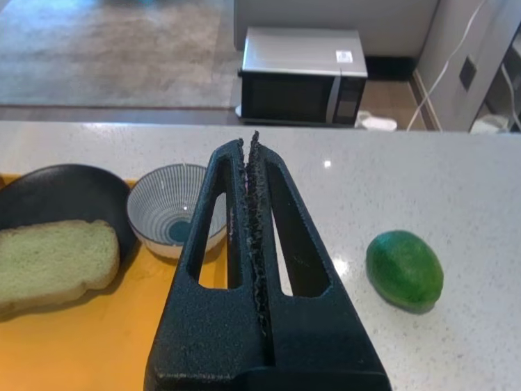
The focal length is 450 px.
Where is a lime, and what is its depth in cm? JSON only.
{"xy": [405, 270], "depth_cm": 42.2}
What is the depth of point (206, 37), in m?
2.525
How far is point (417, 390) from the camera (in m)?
0.397
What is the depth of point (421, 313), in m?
0.448
